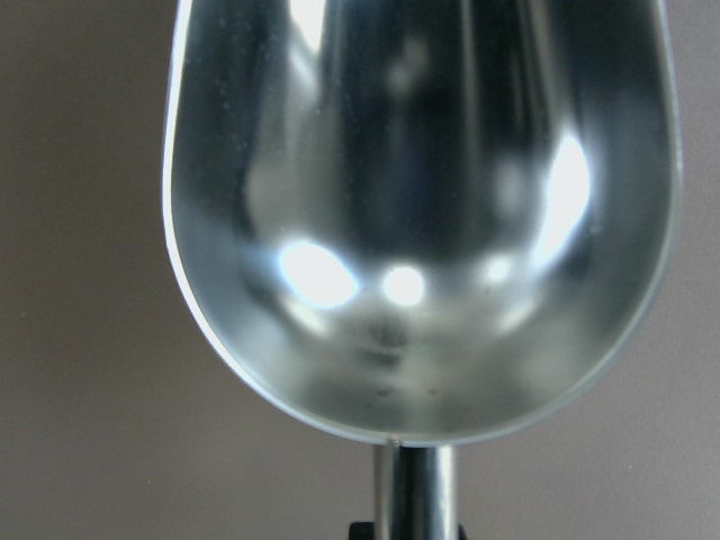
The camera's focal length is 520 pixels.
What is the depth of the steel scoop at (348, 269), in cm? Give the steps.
Actual size ≈ 12.6 cm
Edges: (174, 269), (660, 269)
Size in pixels = 660 - 174 = 486 px
Depth = focal length * actual size / size in pixels = 520 * 12.6 / 486 = 13.5 cm
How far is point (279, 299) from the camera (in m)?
0.135
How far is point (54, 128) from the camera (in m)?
0.167
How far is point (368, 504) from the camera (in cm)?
21.2
